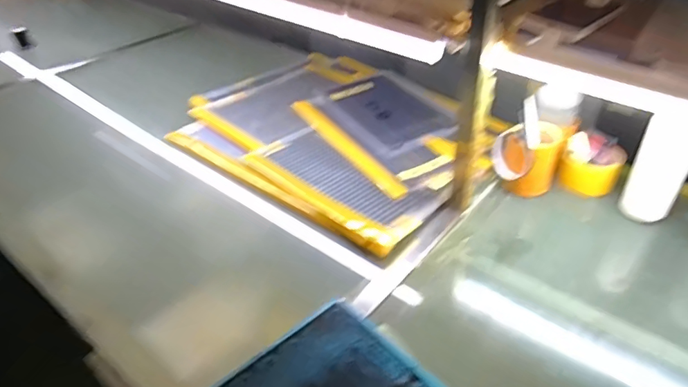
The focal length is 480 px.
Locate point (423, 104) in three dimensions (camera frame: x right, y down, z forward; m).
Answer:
(0.177, -0.196, 1.040)

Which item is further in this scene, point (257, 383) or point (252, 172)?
point (252, 172)

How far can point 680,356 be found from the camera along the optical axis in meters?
0.55

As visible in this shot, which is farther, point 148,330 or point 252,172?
point 252,172

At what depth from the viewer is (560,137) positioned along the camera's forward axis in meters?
0.79

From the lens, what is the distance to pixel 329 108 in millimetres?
1041

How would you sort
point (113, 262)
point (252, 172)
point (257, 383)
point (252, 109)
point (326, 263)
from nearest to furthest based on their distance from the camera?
point (257, 383) < point (326, 263) < point (113, 262) < point (252, 172) < point (252, 109)

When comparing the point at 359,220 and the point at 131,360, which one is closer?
the point at 131,360

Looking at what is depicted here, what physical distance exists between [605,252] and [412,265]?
1.196ft

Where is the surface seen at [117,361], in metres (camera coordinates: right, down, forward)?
(-0.287, 0.213, 0.642)

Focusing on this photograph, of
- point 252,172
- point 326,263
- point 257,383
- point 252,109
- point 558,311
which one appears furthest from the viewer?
point 252,109

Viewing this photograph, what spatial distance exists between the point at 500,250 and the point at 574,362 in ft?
0.63

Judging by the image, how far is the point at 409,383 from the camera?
559 mm

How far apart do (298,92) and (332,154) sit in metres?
0.28

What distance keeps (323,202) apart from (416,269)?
0.20 m

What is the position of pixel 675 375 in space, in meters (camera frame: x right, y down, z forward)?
(0.387, 0.212, 0.536)

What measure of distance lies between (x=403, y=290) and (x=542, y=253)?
0.750ft

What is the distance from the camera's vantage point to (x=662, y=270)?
0.75 m

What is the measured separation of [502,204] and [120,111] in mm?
1058

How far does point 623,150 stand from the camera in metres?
0.78

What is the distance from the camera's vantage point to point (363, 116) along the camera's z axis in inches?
40.67

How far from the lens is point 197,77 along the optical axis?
1.47m

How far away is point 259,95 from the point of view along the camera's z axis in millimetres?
1115
